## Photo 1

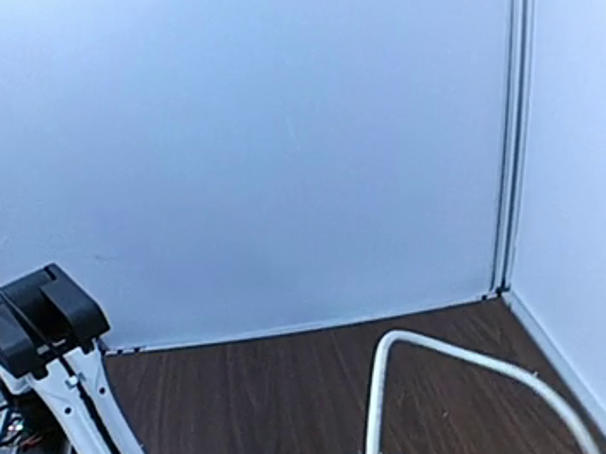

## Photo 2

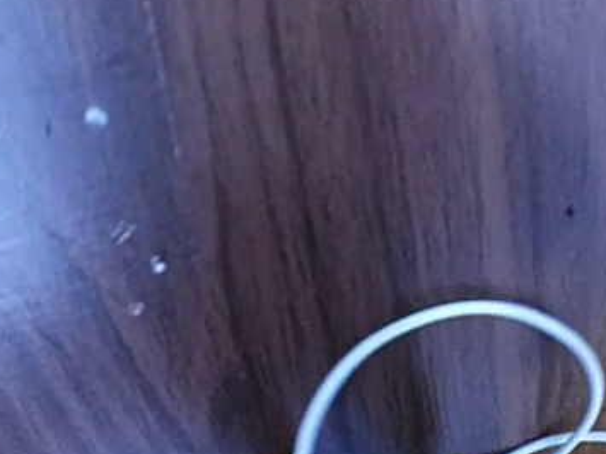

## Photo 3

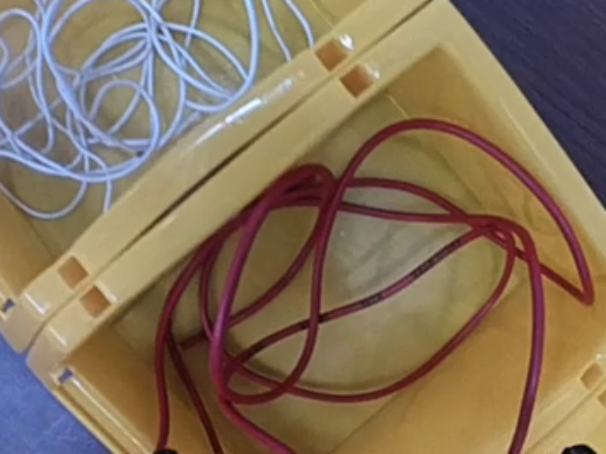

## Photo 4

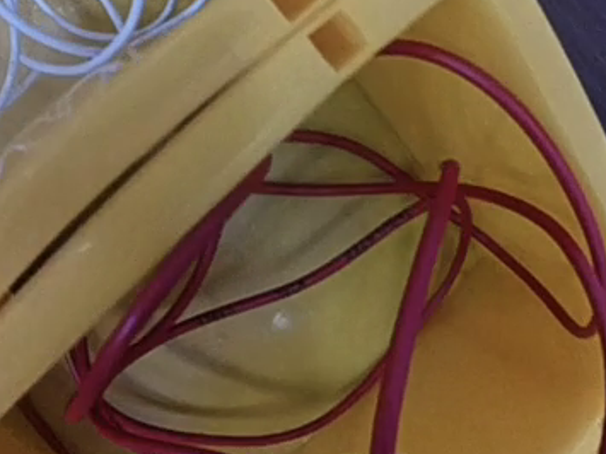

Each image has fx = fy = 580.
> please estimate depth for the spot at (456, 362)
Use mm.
about 166 millimeters
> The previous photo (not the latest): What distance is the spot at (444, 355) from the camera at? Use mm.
about 226 millimeters
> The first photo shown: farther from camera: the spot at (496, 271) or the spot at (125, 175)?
the spot at (496, 271)
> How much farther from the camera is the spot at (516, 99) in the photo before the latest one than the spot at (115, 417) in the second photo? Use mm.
58 millimeters
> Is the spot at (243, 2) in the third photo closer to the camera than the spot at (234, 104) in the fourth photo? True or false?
false
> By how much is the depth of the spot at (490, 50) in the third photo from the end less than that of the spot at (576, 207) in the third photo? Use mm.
78 millimeters
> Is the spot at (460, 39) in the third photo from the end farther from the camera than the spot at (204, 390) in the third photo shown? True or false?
false
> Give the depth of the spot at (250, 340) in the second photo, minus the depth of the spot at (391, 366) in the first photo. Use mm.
-763 millimeters
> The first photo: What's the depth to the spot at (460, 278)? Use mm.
about 1017 millimeters
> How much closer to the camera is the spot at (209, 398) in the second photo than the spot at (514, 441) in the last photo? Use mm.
44 millimeters
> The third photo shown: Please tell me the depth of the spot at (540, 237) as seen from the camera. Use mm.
about 180 millimeters
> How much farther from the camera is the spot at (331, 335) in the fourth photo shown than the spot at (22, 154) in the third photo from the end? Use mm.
108 millimeters
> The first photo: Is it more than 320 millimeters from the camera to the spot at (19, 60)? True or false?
true
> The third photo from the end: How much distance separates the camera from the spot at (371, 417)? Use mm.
about 94 millimeters
